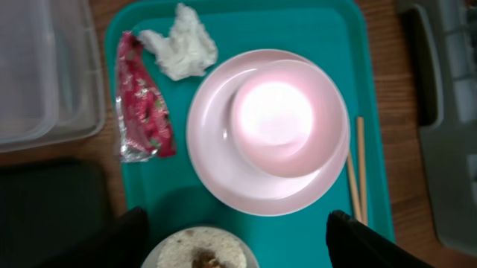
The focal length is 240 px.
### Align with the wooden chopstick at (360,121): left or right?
Right

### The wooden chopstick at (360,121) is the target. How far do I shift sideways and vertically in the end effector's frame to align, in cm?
Right by 15.3 cm; down by 4.7 cm

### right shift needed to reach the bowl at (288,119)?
Yes

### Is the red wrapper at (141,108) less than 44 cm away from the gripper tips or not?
Yes

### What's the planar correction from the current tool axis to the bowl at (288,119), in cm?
Right by 5.9 cm; down by 3.9 cm

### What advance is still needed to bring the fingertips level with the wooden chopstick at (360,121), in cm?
20.9 cm

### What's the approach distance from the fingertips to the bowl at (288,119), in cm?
19.6 cm

